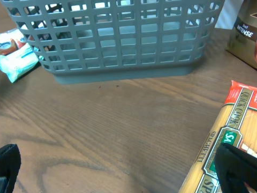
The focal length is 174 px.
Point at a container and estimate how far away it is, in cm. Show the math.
Pixel: (121, 37)
Edges: (26, 41), (205, 41)
Size in pixels = 205 - 26 = 179 px
Physical size ~ 32.5 cm
Distance from the camera = focal length * physical size / size in pixels = 174 * 32.5 / 179 = 31.6 cm
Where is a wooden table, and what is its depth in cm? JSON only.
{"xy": [100, 128], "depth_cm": 29.6}
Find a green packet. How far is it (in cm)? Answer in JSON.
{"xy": [17, 60], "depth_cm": 41.6}
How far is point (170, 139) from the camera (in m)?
0.267
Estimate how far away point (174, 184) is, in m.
0.220
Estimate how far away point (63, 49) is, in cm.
32.3
